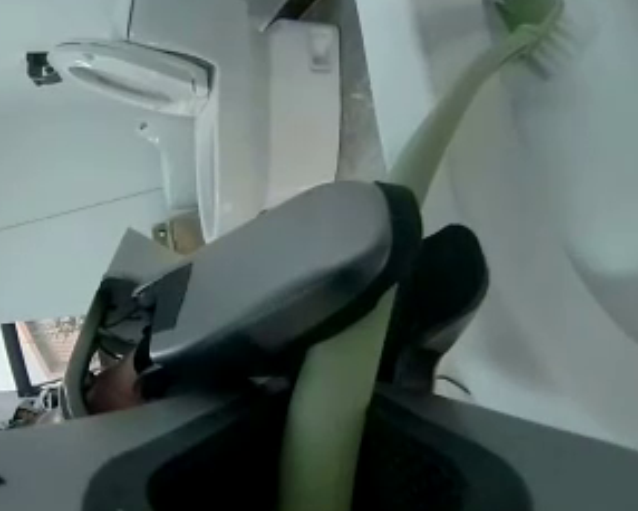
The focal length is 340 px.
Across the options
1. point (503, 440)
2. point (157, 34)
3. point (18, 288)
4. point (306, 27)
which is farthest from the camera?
point (18, 288)

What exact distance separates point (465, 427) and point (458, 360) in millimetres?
110

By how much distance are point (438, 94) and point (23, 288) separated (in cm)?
363.3

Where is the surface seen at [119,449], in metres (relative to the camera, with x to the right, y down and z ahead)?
(-0.042, 0.043, 0.062)

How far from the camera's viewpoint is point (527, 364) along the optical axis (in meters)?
0.146

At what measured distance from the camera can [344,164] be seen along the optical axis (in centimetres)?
109.4

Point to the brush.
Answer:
(449,119)

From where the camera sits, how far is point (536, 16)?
20.6cm

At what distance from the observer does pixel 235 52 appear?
0.822 meters

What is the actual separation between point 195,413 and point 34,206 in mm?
3359

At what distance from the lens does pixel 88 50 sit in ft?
2.222

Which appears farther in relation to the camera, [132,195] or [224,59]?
[132,195]

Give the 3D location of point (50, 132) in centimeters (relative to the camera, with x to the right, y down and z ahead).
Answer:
(-223.7, -96.6, 223.3)

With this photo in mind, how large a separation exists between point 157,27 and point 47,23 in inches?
30.68

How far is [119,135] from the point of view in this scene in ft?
8.057

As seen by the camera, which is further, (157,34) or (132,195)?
(132,195)

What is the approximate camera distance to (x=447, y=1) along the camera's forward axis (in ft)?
0.588

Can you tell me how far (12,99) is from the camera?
1.707 meters
